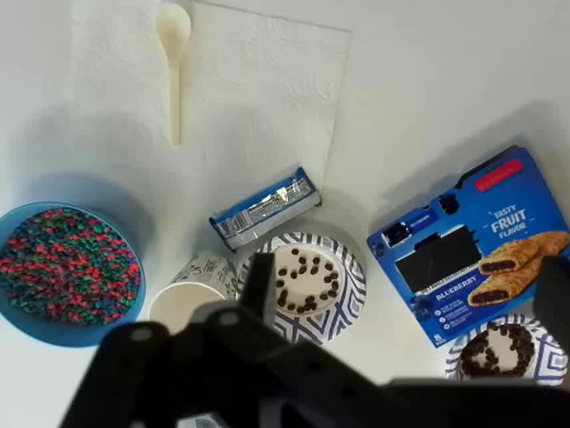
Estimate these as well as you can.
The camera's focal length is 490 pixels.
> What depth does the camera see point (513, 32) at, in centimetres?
49.1 cm
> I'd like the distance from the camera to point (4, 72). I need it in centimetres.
53.4 cm
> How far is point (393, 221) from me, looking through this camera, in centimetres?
53.8 cm
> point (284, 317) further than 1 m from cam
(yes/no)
No
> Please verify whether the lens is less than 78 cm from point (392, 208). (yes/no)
Yes
